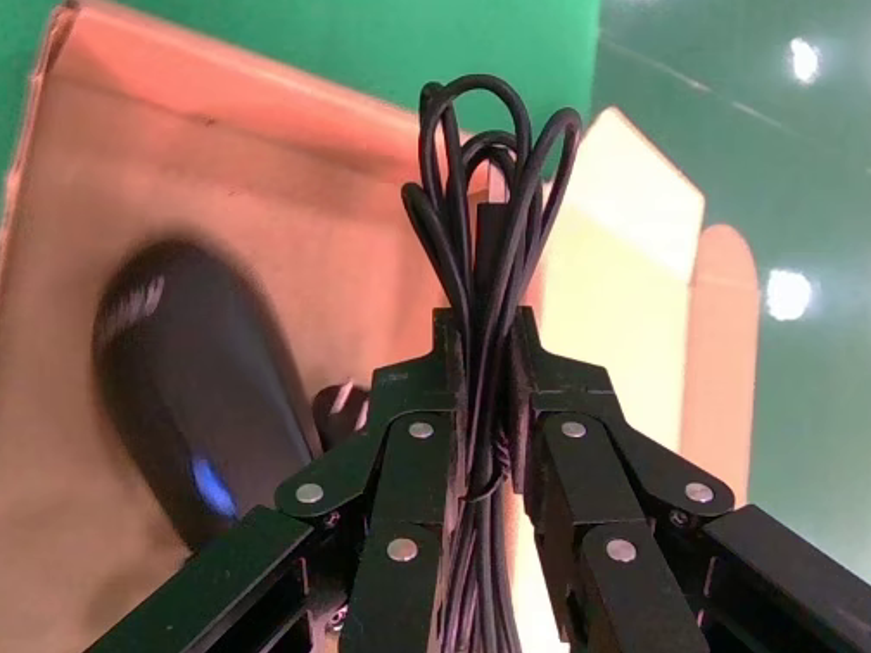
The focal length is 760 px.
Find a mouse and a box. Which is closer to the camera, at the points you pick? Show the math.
Mouse: pixel (208, 412), depth ≈ 24.1 cm
Box: pixel (184, 140), depth ≈ 26.6 cm
Comparison: 24.1 < 26.6
Answer: mouse
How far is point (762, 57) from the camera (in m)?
0.51
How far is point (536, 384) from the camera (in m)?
0.12
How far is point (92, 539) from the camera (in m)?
0.24
